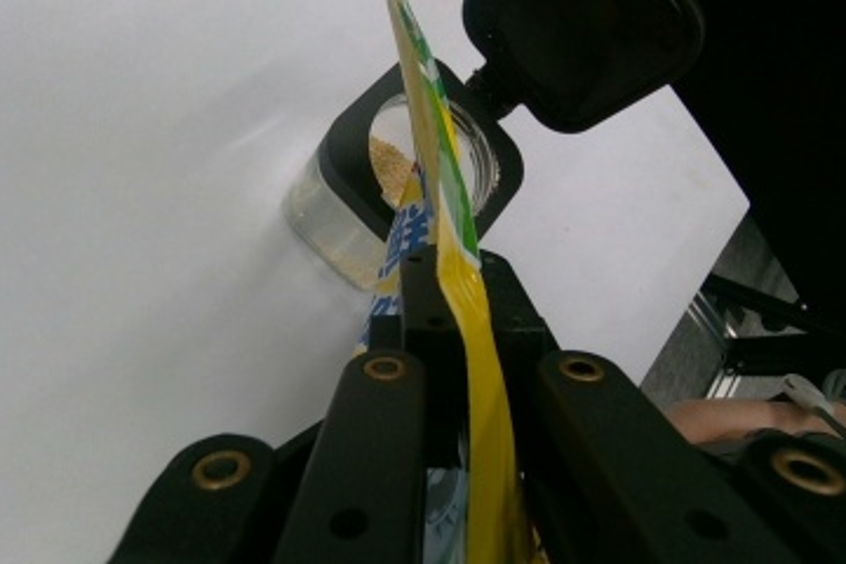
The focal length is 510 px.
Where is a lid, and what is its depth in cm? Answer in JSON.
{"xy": [581, 55], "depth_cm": 18.8}
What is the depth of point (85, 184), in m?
0.224
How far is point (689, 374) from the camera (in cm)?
134.9
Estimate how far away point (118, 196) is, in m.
0.229
